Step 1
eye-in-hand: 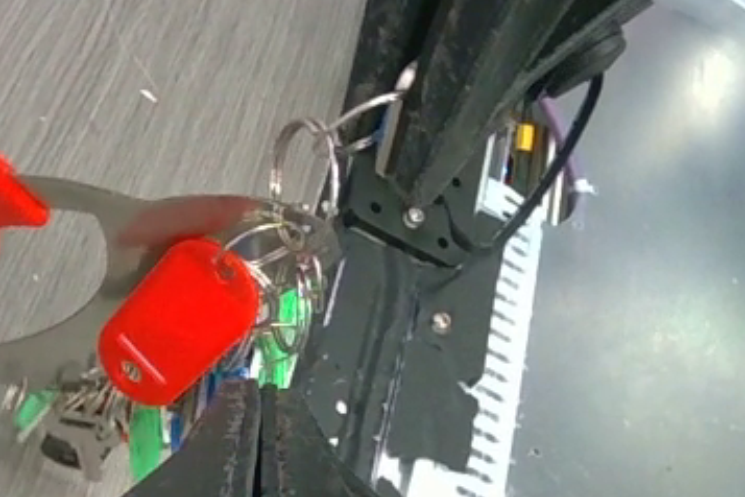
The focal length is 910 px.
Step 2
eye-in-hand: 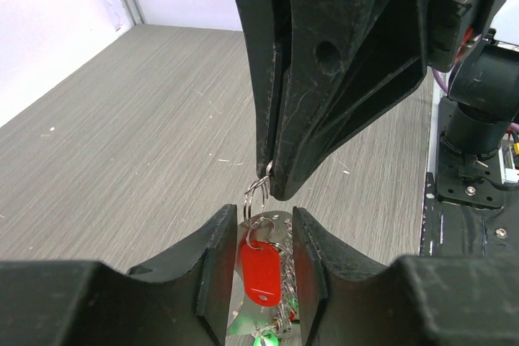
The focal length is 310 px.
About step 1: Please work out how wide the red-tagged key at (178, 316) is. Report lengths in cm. 2.3
